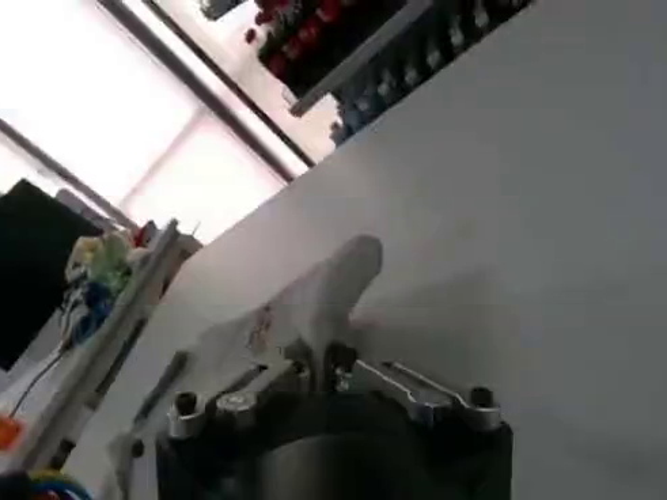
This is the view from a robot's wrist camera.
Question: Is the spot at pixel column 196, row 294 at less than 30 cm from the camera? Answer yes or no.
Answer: no

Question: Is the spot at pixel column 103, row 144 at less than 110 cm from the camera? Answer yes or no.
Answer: no

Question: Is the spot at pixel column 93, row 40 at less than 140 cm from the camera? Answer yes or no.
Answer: no

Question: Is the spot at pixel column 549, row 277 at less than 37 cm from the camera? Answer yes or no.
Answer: yes

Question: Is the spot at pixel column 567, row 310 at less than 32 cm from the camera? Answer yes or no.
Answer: yes

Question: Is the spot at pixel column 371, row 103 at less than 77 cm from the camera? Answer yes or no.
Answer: no

